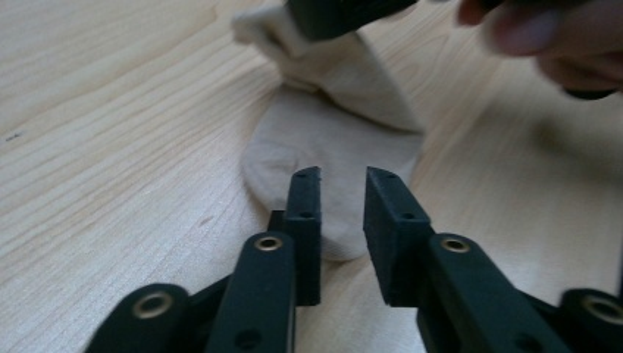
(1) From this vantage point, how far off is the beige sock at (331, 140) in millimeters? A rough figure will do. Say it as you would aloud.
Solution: One hundred fifty-nine millimetres
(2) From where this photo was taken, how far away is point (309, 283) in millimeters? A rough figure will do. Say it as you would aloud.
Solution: Seventy-six millimetres
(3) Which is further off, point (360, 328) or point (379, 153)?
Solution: Point (379, 153)
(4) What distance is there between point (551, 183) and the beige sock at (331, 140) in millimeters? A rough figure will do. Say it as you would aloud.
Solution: One hundred seventeen millimetres
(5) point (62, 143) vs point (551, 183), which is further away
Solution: Point (551, 183)
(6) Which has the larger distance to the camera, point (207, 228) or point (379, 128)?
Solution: Point (379, 128)
